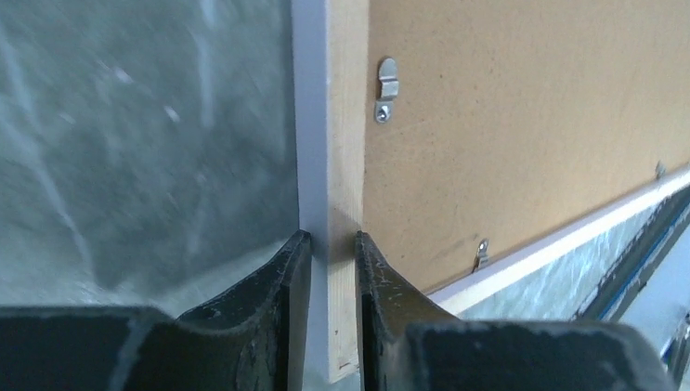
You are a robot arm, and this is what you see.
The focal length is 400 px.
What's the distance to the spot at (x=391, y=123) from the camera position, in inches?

6.2 in.

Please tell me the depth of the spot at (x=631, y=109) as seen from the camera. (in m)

Its depth is about 0.278 m.

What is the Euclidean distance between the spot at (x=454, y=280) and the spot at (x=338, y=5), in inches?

Approximately 6.4 in.

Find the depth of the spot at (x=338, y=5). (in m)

It's 0.119 m away.

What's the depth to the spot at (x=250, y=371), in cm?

Around 5.7 cm.

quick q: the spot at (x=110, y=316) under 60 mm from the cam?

yep

